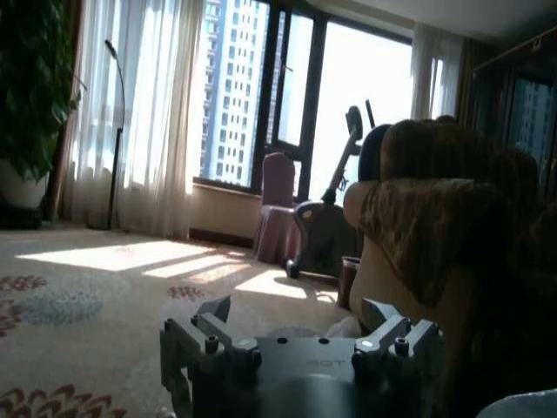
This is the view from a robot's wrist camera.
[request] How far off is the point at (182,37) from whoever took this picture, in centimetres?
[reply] 303.4cm
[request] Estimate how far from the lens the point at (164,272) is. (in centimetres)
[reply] 196.1cm
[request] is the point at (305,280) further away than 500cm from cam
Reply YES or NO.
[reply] NO
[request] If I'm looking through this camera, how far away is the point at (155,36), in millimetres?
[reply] 3027mm
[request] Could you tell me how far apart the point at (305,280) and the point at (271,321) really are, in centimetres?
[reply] 93.8cm
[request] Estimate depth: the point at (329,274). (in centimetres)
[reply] 262.6cm
